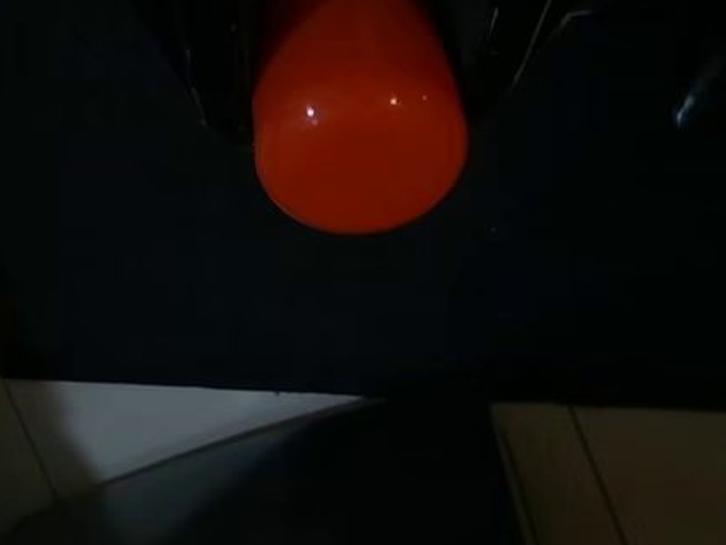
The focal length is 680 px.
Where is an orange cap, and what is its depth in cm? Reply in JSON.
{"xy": [357, 107], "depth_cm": 7.1}
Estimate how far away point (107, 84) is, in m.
0.703
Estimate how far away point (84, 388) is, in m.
0.776
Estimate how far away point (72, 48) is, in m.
0.703
